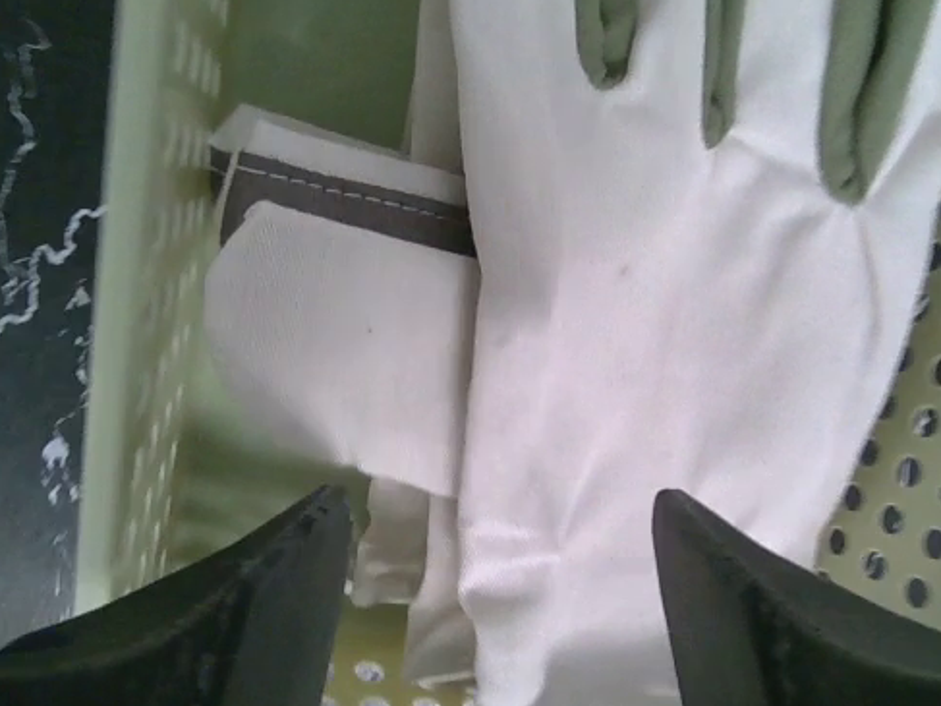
Input: Which way must the camera pan, left or right, for the fabric located at x=698, y=304 to arrive at the middle of the frame?
Output: right
Input: If the camera had to dodge the fabric located at x=698, y=304, which way should it dodge, right or left?
Output: left
